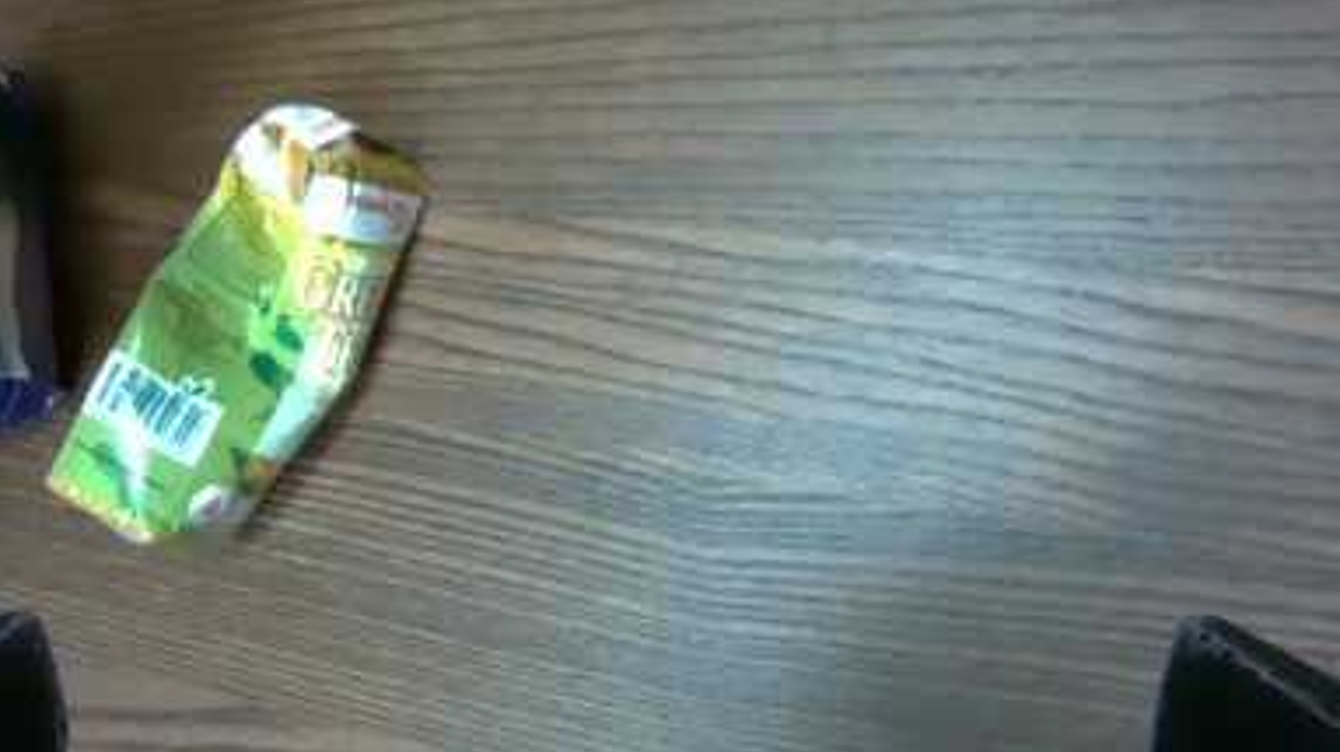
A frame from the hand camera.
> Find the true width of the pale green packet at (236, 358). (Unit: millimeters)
approximately 64 millimeters
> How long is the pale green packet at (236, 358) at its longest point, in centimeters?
approximately 13.1 centimeters
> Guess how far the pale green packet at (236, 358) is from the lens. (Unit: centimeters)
approximately 33.5 centimeters
